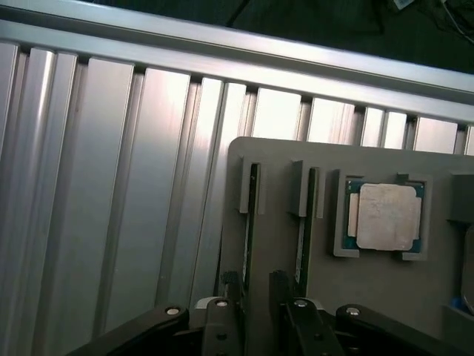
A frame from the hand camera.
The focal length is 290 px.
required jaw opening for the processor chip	4.9 cm.
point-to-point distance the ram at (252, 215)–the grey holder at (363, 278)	9.4 cm.
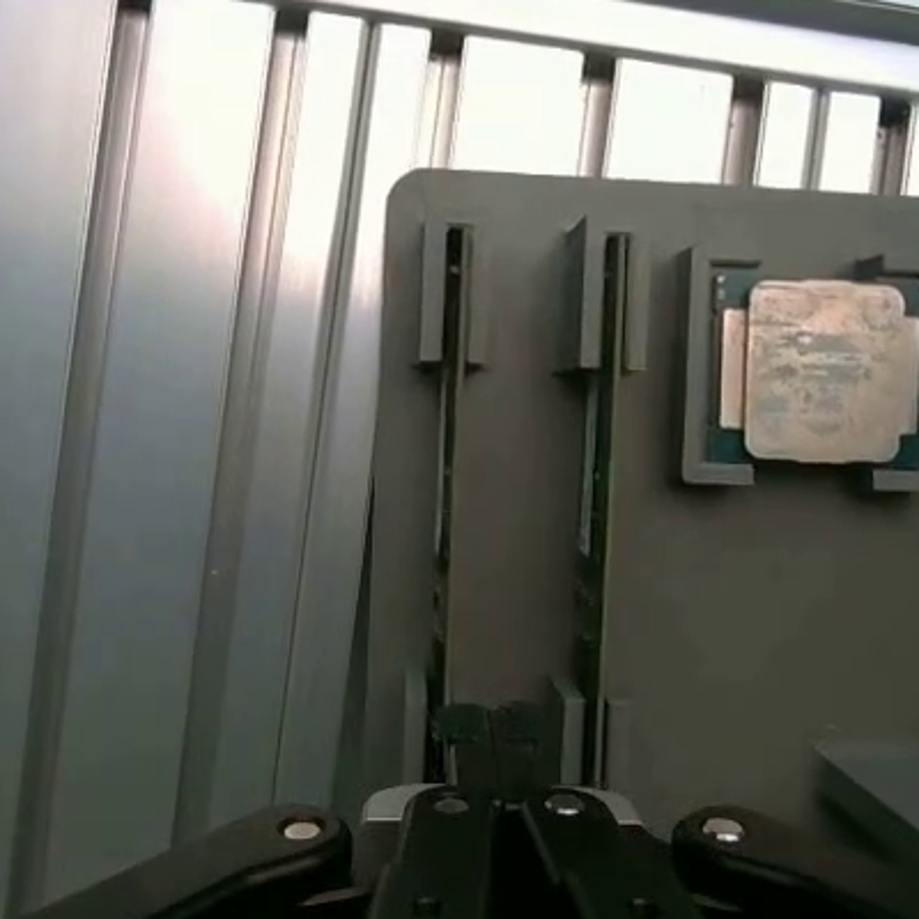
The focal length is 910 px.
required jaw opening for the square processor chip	4.3 cm.
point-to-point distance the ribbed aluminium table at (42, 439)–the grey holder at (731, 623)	17.9 cm.
